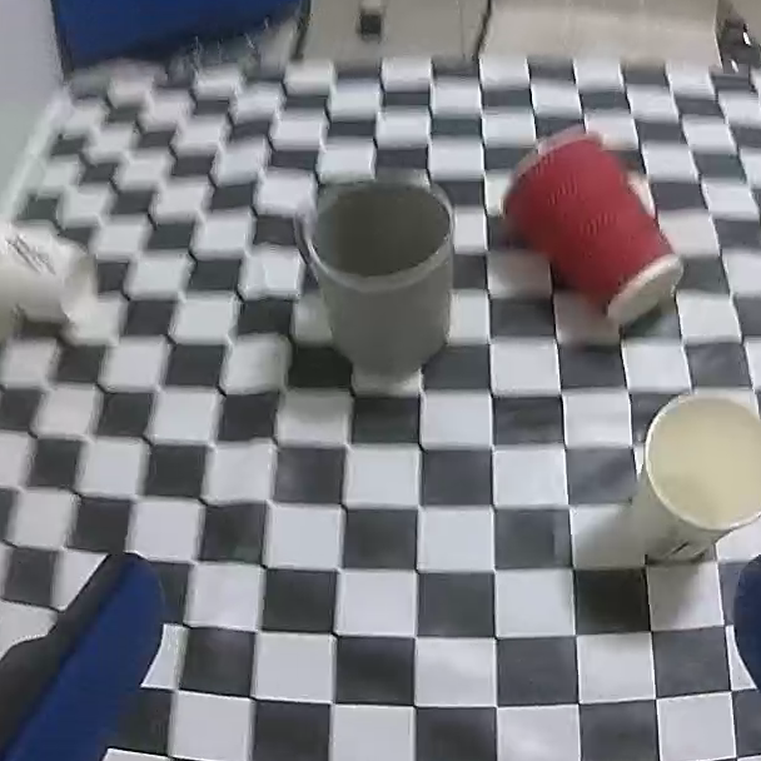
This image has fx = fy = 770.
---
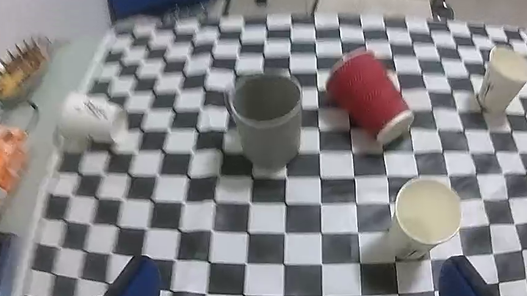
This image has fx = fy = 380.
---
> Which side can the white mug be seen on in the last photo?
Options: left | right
left
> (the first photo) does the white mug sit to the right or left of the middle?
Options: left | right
left
